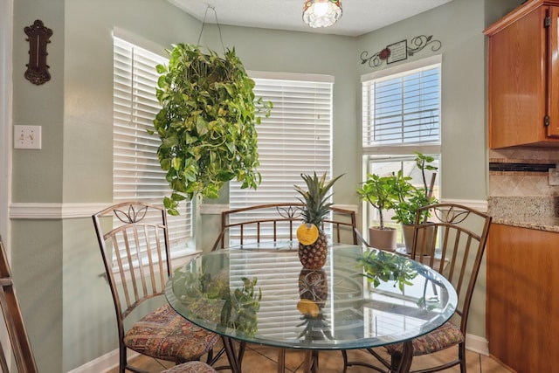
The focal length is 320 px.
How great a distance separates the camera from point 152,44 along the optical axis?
7.61 feet

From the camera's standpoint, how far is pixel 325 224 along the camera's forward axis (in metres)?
2.91

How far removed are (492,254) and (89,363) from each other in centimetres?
273

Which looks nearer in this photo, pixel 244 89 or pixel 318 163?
pixel 244 89

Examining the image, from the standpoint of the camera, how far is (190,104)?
6.56ft

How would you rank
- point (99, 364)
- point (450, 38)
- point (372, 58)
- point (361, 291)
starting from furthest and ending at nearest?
point (372, 58) > point (450, 38) > point (99, 364) > point (361, 291)

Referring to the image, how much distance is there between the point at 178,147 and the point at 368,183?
58.8 inches

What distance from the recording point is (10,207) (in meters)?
1.79

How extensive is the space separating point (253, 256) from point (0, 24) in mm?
1913

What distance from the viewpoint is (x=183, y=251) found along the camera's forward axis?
2633 mm

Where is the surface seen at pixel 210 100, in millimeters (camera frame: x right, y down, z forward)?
(-450, -561, 2061)

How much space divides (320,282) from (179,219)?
1634 millimetres

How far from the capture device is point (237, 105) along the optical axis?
2055 mm

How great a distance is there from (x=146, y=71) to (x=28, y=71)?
0.73 m

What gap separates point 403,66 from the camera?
2.67 metres

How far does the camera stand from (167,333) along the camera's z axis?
4.82 feet

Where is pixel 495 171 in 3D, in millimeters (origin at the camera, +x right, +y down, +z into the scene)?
(1549, -106, 2277)

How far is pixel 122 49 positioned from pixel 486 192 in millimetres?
2723

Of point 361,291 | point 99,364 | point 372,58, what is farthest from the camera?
point 372,58

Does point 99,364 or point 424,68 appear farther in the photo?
point 424,68

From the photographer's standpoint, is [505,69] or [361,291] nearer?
[361,291]

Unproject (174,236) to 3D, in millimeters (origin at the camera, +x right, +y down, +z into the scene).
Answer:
(-855, 404, 2580)

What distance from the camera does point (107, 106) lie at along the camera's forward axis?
2.05 meters
